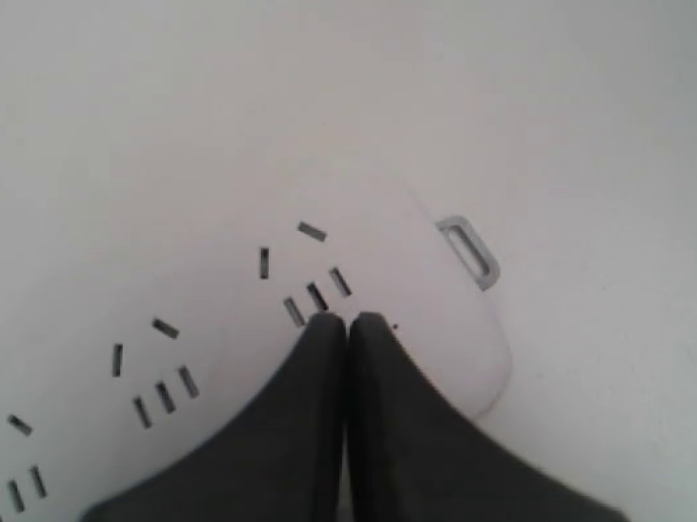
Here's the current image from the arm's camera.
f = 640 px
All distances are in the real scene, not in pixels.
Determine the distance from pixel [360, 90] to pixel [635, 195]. 7.7 cm.
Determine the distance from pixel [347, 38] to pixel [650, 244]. 9.8 cm.
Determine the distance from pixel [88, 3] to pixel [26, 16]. 2.2 cm.
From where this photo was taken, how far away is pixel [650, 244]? 15.9 cm.
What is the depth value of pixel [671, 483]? 15.0 cm.
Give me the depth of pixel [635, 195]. 16.1 cm.
